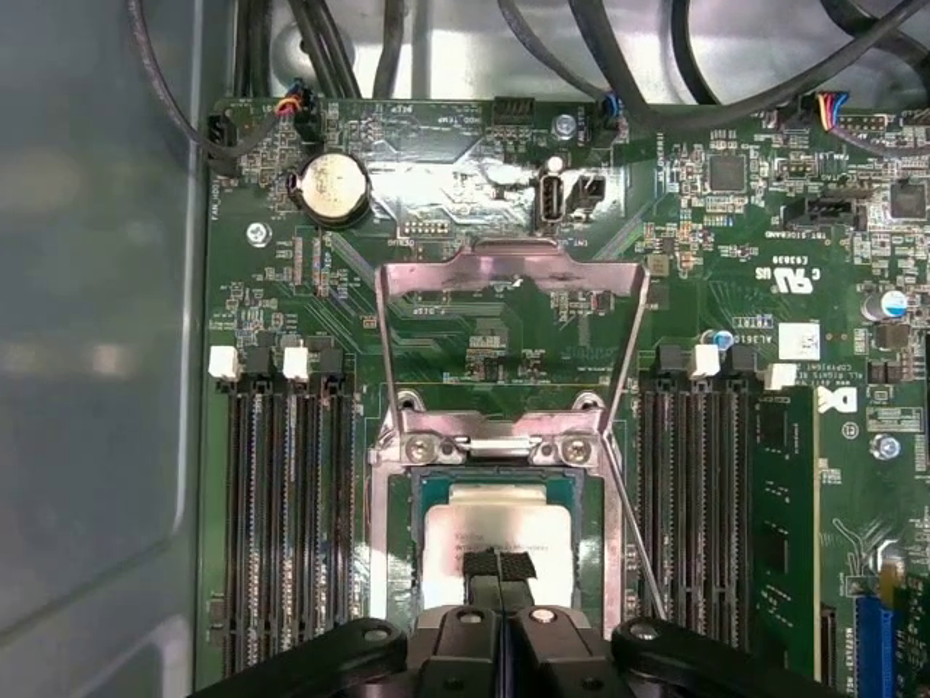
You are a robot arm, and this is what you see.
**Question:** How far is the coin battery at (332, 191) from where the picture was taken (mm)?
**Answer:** Roughly 174 mm.

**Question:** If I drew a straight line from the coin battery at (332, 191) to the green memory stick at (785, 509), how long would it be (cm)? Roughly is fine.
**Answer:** Looks like 16 cm.

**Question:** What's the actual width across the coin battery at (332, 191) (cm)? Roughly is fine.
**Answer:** Just about 2 cm.

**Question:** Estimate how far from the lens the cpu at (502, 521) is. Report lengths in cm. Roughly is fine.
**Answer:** I'd estimate 17 cm.

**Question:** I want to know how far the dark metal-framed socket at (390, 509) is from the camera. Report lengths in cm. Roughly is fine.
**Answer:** Looks like 17 cm.

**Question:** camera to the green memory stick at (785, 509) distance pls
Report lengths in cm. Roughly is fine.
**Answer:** Maybe 16 cm.

